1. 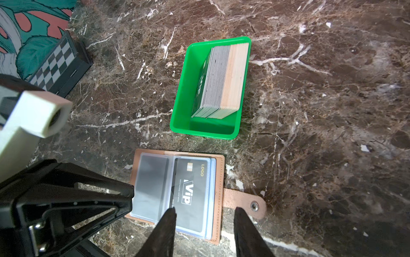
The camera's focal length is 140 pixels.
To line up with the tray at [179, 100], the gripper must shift left.
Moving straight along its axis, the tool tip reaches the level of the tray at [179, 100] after 0.144 meters.
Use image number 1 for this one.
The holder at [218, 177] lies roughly 0.102 meters from the fingertips.
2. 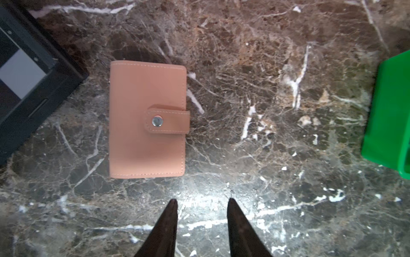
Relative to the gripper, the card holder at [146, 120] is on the left.
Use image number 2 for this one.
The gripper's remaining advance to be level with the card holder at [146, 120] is 0.062 meters.
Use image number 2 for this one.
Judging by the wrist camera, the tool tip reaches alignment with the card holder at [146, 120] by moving up.
